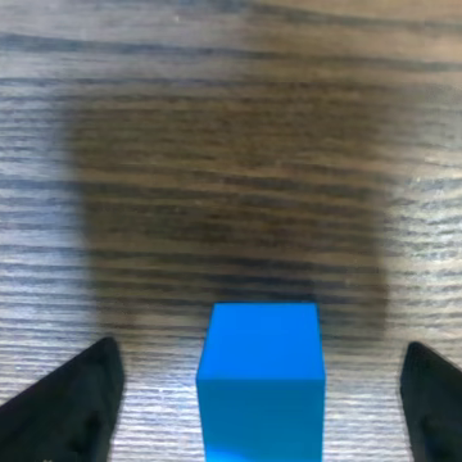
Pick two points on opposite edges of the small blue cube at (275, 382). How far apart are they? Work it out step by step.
True size ~ 2.5 cm
Edges: (196, 382), (325, 382)
Size in pixels = 325 - 196 = 129 px
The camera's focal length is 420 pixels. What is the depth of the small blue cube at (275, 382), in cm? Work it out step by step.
Distance = focal length * true size / size in pixels = 420 * 2.5 / 129 = 8.1 cm
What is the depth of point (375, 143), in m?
0.089
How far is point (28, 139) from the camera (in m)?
0.090
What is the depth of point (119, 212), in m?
0.097
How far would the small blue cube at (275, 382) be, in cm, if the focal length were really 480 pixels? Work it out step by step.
Distance = focal length * true size / size in pixels = 480 * 2.5 / 129 = 9.3 cm
